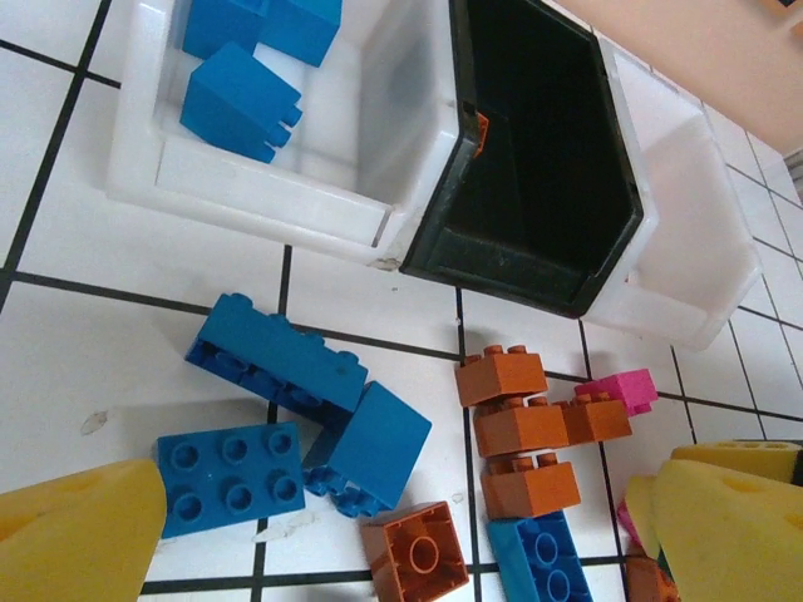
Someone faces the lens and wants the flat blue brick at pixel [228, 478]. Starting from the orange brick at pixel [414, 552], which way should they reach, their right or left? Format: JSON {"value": "right"}
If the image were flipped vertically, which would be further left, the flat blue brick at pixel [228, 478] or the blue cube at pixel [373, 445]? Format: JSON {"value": "the flat blue brick"}
